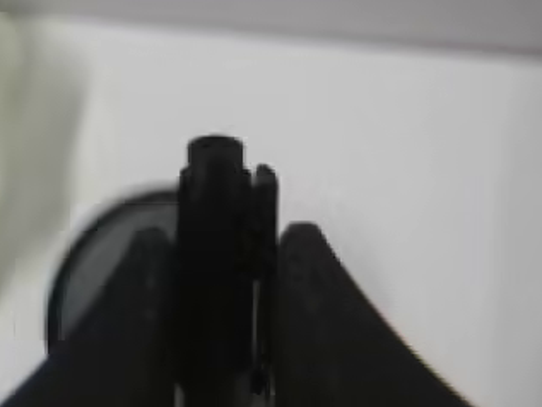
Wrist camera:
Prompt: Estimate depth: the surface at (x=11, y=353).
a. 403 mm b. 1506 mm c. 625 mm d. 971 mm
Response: a

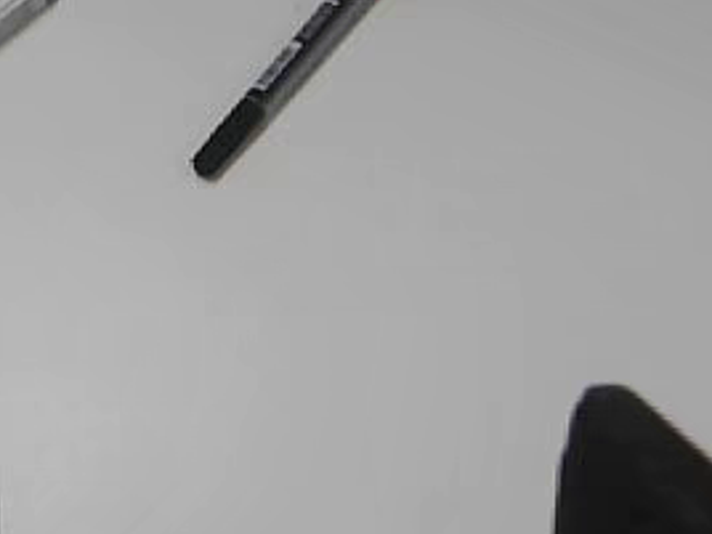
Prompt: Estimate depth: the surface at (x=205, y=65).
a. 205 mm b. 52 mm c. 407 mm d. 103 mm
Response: c

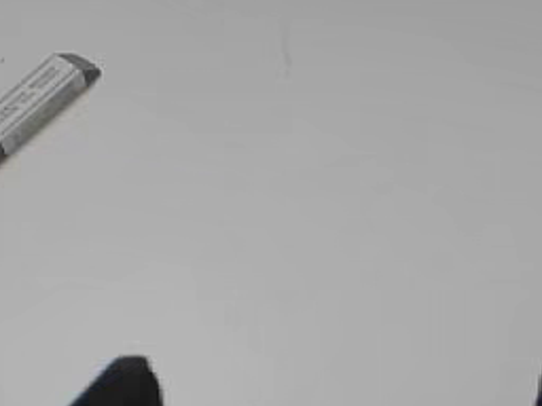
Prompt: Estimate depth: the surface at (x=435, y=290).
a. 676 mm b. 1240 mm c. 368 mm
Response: c

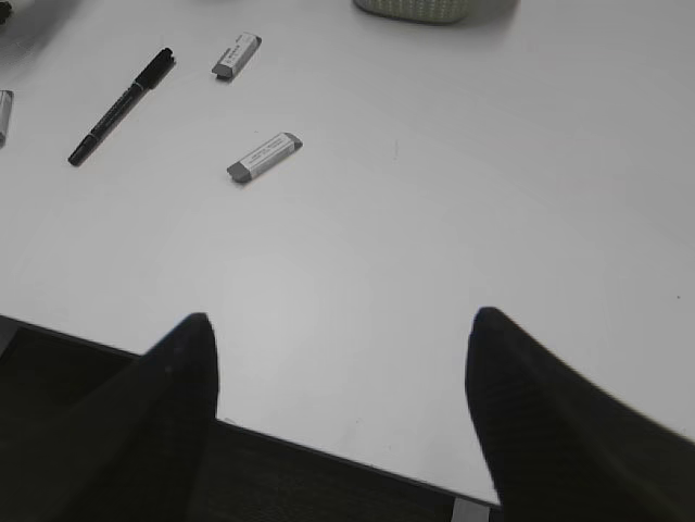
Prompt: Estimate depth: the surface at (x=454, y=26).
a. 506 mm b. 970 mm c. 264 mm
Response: a

